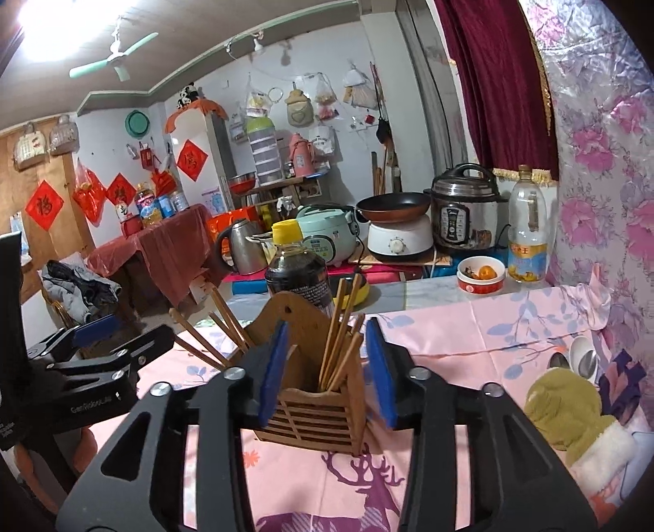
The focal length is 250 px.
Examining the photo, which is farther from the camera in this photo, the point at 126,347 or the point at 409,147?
the point at 409,147

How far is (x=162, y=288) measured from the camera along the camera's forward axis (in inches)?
57.33

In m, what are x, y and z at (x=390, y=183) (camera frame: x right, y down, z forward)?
(0.560, -0.698, 2.137)

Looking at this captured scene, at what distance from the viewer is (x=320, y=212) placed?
0.86m

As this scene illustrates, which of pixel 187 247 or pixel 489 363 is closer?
pixel 489 363

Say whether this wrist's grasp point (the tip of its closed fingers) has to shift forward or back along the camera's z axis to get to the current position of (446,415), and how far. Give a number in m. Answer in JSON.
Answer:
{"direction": "back", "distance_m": 0.077}

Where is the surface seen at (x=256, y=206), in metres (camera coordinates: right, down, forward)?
(-0.602, -0.462, 2.025)

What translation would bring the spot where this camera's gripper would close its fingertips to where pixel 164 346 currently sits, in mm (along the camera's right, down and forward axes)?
(-108, 18, 3)

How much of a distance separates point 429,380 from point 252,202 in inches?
90.63

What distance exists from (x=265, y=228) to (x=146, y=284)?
1.36 metres

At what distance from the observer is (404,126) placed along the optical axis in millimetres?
1792

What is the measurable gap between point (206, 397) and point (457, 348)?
404 millimetres

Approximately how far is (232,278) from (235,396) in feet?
3.35

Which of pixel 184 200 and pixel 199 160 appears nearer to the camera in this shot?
pixel 184 200

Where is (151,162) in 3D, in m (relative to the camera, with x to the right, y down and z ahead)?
(-2.056, -1.153, 2.232)

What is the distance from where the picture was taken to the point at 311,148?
6.273 feet

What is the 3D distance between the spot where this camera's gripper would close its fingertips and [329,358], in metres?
0.14

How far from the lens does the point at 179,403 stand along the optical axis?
64mm

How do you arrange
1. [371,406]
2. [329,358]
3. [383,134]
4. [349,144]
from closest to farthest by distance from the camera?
[329,358] < [371,406] < [383,134] < [349,144]

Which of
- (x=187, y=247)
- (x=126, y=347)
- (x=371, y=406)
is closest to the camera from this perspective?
(x=126, y=347)

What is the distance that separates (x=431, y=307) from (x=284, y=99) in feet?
7.60

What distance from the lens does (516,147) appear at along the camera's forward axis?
1.768 feet

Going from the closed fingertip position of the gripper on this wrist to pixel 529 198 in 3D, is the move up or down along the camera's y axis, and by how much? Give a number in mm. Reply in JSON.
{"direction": "up", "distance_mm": 185}

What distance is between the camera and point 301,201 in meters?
2.12

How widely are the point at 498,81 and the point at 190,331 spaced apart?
949 mm

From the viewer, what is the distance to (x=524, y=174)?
0.41 metres

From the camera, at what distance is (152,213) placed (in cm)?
146.0
